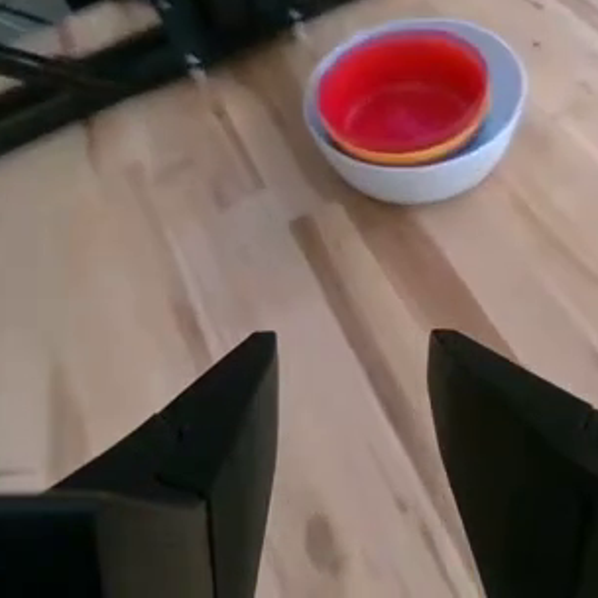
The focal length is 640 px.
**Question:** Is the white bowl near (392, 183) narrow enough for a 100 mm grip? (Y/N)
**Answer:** N.

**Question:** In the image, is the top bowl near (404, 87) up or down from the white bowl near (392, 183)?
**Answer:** up

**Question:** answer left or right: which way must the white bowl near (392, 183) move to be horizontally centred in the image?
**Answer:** left

